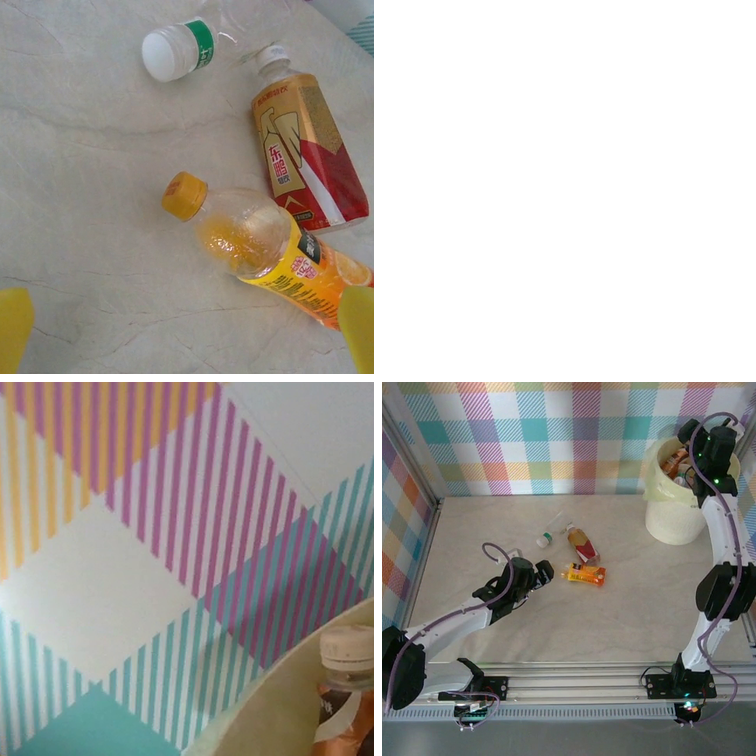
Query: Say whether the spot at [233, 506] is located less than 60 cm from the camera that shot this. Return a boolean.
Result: True
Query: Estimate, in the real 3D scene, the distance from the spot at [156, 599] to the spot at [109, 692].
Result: Approximately 7.3 cm
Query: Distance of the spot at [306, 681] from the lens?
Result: Approximately 25.8 cm
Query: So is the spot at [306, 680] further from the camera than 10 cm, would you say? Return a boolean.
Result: True
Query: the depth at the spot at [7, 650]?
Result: Approximately 28.0 cm
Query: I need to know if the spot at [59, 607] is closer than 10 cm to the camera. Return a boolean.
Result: False
